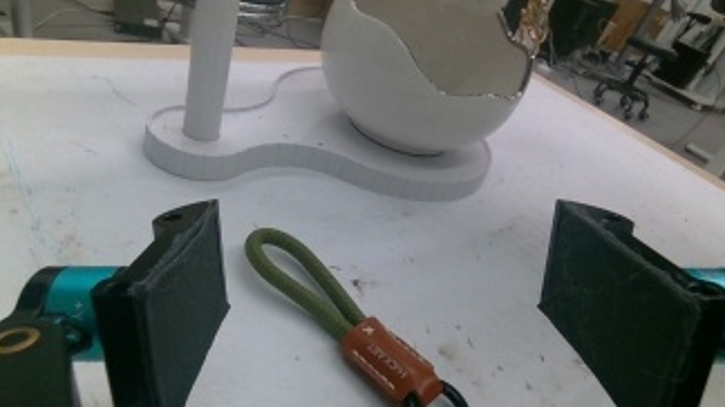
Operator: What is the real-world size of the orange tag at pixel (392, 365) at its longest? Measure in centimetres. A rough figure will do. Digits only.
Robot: 4
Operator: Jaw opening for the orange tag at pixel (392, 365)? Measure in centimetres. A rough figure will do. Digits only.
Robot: 2
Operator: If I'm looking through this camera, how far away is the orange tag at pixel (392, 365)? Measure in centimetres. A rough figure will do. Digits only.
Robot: 18
